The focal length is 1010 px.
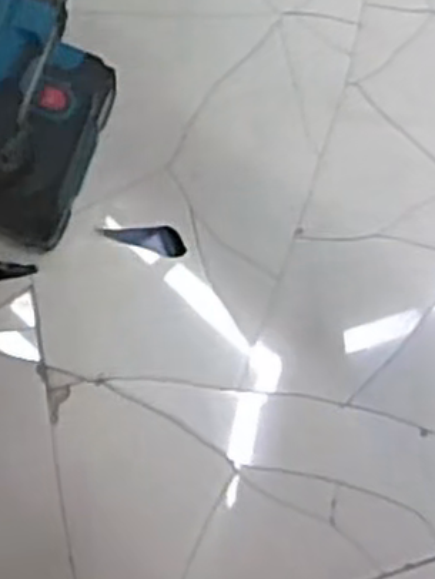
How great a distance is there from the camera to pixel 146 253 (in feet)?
2.084

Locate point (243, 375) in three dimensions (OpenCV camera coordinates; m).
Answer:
(0.016, 0.054, 0.643)

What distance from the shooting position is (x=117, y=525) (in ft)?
2.056

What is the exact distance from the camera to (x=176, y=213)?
65.0 cm

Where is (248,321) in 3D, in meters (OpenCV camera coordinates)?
(0.019, 0.020, 0.646)

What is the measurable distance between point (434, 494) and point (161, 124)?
0.949ft

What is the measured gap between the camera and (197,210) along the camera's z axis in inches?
25.70

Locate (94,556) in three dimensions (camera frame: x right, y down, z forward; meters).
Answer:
(-0.075, 0.162, 0.622)

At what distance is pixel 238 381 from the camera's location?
643 millimetres

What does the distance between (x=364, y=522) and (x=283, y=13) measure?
1.085ft

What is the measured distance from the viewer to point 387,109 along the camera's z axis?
0.669 meters

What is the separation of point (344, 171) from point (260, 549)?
24.3cm

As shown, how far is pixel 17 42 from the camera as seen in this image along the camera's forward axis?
1.317ft

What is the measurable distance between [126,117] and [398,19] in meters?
0.194

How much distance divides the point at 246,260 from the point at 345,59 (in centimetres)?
15.0

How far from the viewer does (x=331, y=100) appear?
66.5cm

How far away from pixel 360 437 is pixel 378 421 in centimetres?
1.5

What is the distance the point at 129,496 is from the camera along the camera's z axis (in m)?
0.630
